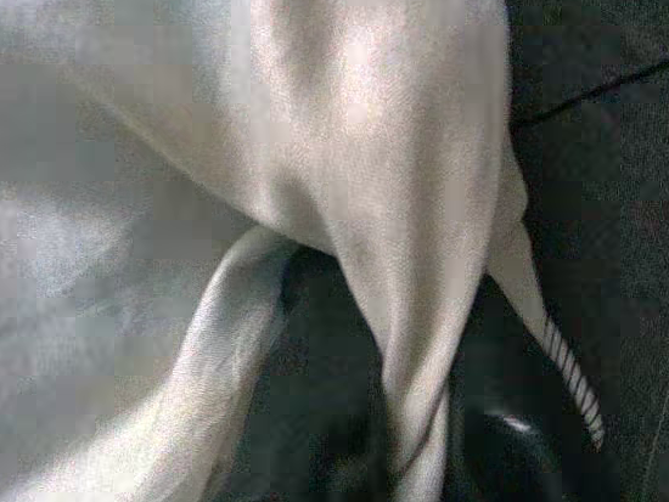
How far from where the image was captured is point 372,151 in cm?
5.6

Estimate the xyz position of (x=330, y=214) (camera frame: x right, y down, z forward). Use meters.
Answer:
(0.000, -0.004, 0.061)

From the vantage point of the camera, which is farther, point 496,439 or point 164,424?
point 164,424

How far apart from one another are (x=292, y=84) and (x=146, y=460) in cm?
5.8

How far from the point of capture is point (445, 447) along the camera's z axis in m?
0.057

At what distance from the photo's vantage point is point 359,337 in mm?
60

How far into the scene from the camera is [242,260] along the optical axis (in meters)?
0.074

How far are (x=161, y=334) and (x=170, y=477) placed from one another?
0.021 metres

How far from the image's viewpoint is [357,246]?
6.0cm

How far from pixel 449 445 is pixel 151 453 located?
45mm

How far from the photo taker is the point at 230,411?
0.244 ft

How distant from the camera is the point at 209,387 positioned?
75 millimetres

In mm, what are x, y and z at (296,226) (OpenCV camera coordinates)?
(-5, -3, 68)

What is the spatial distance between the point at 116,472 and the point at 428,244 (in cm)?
5.8

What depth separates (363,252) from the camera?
0.060 m

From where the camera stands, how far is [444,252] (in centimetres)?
5.9

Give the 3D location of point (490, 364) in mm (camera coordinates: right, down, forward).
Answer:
(18, 13, 56)

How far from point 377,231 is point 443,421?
2.3cm

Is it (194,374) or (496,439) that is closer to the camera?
(496,439)

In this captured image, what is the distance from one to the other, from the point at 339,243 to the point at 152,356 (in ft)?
0.129
